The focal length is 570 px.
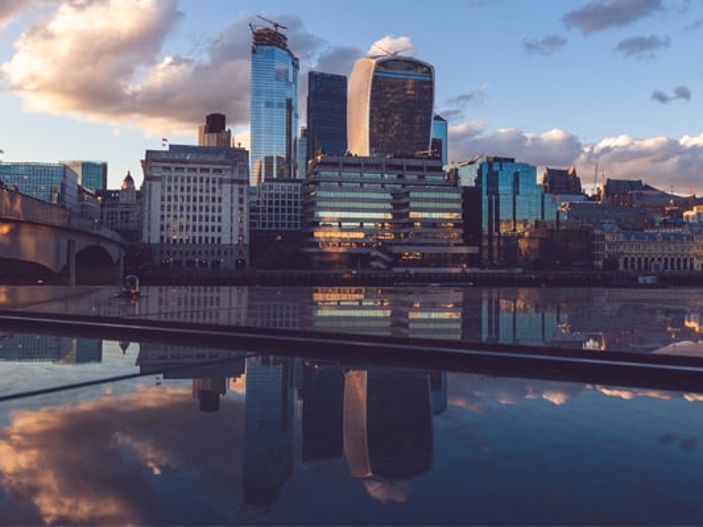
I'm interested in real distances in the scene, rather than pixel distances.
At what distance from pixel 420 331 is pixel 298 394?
580 centimetres

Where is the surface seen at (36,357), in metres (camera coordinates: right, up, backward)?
(-7.05, -2.11, -12.68)

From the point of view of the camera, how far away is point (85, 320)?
709 inches

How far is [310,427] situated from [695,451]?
468cm

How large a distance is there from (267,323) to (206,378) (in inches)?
218

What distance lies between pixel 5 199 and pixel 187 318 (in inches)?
1182

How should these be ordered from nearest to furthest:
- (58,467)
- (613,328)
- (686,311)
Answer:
1. (58,467)
2. (613,328)
3. (686,311)

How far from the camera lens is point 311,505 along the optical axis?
515 cm

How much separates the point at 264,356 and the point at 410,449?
6.68 metres

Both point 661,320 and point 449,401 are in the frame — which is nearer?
point 449,401

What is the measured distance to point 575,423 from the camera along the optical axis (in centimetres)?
759

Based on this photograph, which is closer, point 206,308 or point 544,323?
point 544,323

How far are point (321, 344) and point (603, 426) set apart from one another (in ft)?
23.7

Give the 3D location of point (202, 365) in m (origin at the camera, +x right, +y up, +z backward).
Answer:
(-3.08, -2.11, -11.69)

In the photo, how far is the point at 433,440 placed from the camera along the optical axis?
702 centimetres

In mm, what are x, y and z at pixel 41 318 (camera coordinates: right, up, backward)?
(-10548, -1868, -19287)

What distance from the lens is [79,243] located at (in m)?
63.6

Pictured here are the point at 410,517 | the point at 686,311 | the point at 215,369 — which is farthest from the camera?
the point at 686,311

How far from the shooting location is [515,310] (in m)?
21.8

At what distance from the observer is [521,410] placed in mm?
8256

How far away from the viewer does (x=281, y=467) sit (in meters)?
6.15

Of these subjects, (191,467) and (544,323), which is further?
(544,323)

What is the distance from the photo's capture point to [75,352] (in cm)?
1344
